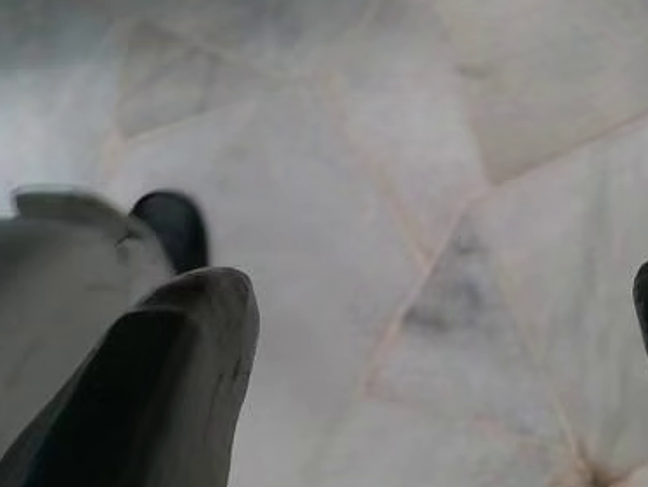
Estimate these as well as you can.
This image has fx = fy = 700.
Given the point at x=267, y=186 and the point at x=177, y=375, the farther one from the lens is the point at x=267, y=186.
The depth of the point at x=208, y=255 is 60.4 cm.
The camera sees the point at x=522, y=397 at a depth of 64.8 cm.
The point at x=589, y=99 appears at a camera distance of 62.0 cm.
